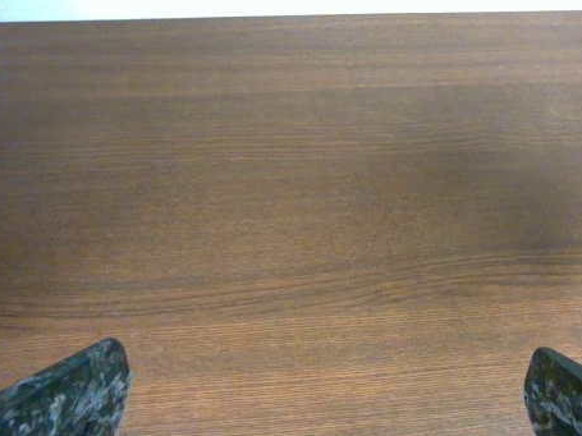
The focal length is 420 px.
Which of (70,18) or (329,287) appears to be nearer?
(329,287)

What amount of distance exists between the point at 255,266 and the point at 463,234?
21.0 cm

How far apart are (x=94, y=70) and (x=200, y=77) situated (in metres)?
0.131

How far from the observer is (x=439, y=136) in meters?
0.469

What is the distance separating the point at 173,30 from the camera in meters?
0.573

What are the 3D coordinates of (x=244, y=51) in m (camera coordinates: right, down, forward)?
(-0.058, -0.216, 0.548)

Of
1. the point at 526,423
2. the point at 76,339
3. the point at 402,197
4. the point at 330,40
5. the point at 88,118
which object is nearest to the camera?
the point at 526,423

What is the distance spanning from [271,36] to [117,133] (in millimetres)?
236

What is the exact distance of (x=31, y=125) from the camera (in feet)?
1.630

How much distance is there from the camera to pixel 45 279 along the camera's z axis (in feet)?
1.323

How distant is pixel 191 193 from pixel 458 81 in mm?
357

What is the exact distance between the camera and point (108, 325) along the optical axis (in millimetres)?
379

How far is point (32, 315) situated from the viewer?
1.269 feet

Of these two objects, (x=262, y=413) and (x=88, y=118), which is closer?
(x=262, y=413)

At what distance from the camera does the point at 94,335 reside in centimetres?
37.5

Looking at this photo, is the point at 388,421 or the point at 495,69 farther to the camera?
the point at 495,69

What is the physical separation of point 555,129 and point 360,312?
0.334 metres

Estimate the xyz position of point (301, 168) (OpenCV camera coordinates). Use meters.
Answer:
(0.012, -0.054, 0.453)

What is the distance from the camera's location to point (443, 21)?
0.570m

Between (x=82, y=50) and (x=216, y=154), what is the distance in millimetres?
250

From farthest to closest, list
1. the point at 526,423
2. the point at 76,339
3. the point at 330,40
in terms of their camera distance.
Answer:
the point at 330,40 → the point at 76,339 → the point at 526,423

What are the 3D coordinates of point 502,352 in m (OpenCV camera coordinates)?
(0.186, 0.119, 0.347)

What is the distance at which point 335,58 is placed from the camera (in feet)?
1.766
